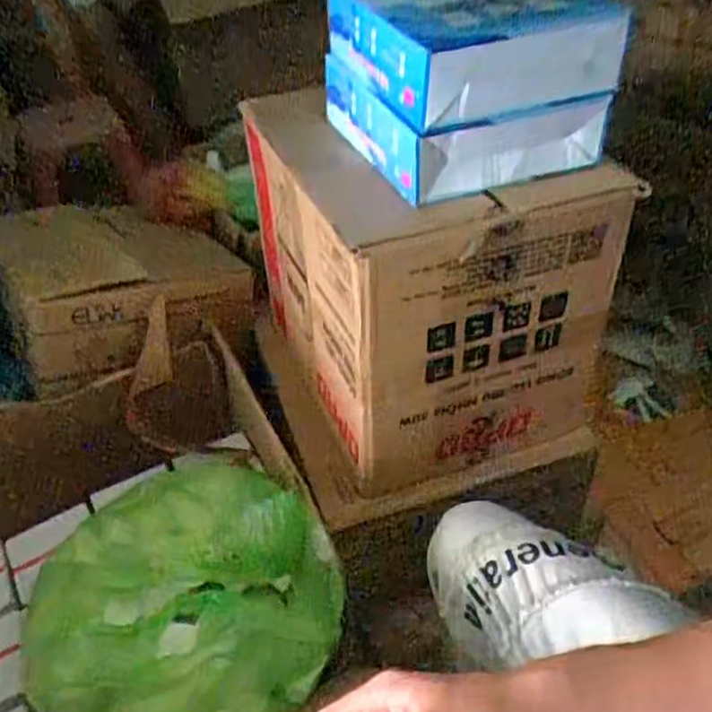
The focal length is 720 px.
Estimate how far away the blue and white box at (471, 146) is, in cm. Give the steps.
Opposite edges: (327, 117), (601, 155)
Physical size: about 31.6 cm
Size in the image = sqrt((601 - 327)^2 + (155 - 117)^2) = 277 px
Depth = focal length * physical size / size in the image = 720 * 31.6 / 277 = 82.1 cm
